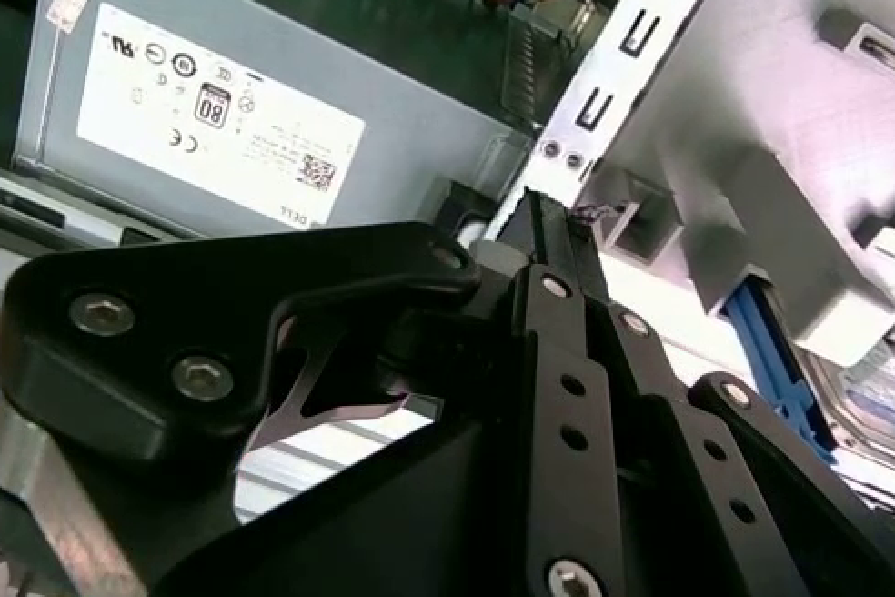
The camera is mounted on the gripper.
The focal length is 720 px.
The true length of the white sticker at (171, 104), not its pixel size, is 3 inches.
